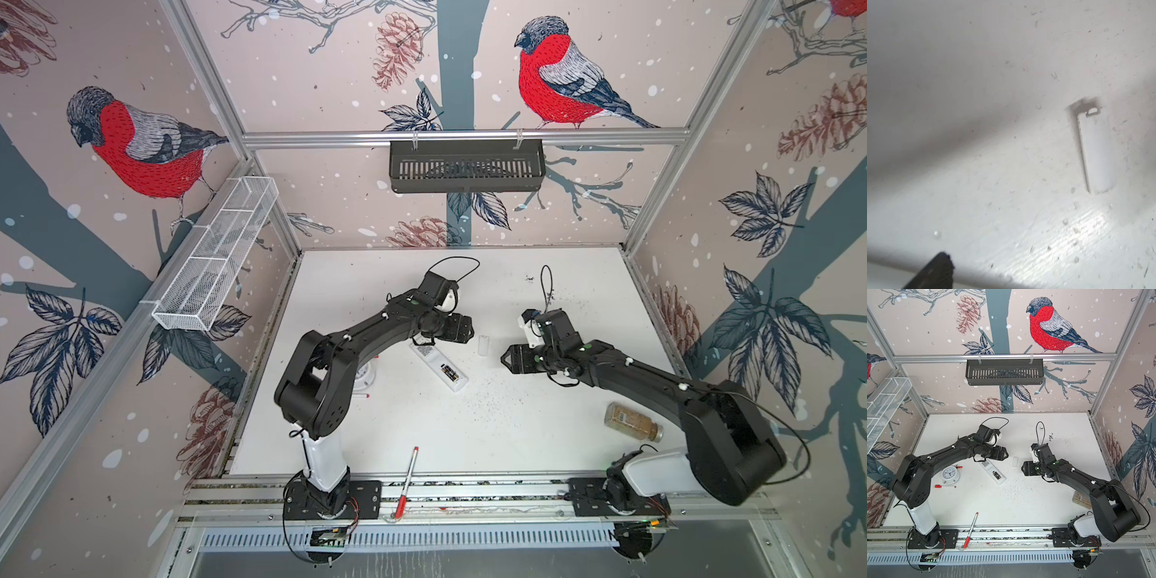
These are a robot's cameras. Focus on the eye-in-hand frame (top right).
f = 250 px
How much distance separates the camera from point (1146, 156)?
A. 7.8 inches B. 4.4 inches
A

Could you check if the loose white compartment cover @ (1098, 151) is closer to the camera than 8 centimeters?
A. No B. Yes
A

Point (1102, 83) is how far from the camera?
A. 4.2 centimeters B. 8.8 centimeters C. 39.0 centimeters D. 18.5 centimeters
D

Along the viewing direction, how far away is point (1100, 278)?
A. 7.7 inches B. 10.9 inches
A

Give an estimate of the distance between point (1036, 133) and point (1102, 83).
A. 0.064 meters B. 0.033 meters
A

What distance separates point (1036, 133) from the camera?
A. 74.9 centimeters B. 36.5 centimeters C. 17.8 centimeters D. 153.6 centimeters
C

